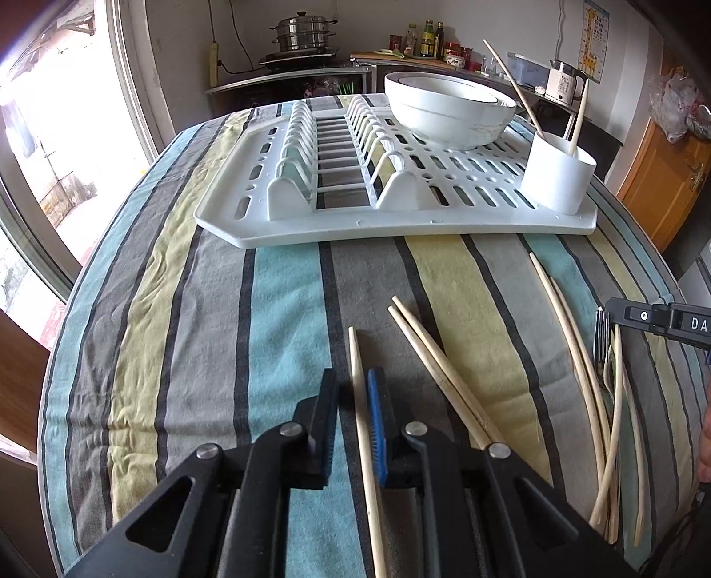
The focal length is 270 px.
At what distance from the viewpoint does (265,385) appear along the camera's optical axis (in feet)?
0.420

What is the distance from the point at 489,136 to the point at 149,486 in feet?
1.312

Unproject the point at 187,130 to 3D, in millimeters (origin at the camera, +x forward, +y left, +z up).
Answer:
(384, 322, 344)

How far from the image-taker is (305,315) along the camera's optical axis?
150mm

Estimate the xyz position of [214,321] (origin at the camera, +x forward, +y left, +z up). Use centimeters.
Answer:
(14.9, 8.1, -0.9)

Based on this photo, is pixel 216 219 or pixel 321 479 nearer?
pixel 321 479

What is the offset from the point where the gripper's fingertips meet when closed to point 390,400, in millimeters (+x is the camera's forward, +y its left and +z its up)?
(-34, -15, 0)

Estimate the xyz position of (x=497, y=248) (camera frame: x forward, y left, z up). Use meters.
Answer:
(0.178, -0.107, 0.042)

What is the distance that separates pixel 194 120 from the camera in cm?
82.6

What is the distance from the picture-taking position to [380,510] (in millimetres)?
94

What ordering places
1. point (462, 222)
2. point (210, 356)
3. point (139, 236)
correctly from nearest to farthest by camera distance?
point (210, 356) → point (462, 222) → point (139, 236)

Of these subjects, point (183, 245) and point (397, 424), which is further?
point (183, 245)

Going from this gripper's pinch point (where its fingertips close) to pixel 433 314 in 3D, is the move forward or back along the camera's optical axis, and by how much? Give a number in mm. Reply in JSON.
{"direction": "forward", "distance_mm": 19}

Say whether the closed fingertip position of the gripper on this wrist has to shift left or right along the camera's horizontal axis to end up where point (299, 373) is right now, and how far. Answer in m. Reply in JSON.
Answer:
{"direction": "left", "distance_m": 0.025}

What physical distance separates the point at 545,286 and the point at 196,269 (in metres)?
0.248

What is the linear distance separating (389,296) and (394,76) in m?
0.281

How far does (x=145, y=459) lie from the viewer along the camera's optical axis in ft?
0.328

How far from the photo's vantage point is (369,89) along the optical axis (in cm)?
87.9

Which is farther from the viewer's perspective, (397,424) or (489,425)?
(489,425)

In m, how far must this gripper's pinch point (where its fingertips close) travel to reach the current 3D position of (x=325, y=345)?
0.021

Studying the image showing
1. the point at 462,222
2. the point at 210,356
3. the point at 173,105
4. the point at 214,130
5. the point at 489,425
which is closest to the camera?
the point at 489,425

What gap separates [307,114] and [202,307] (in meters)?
0.293

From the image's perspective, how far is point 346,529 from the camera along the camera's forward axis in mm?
89

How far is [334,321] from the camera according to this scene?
148 mm

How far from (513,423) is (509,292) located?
0.276 ft

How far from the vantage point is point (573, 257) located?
0.176m

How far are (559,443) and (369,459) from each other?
0.345 ft
